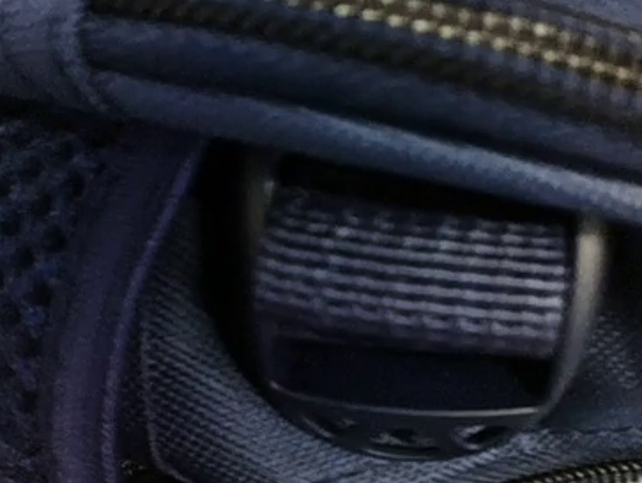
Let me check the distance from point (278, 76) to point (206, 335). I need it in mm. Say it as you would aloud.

Twenty-six millimetres.

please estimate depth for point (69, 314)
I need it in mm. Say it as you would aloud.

Fifty-one millimetres.

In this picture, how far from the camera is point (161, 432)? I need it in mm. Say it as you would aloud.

Fifty-nine millimetres.

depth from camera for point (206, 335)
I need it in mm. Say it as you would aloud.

Fifty-seven millimetres.

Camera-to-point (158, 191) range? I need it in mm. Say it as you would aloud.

Fifty-one millimetres.

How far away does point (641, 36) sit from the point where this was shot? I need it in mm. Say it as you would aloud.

Forty-one millimetres.

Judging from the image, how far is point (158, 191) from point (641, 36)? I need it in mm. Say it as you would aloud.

Forty-two millimetres.

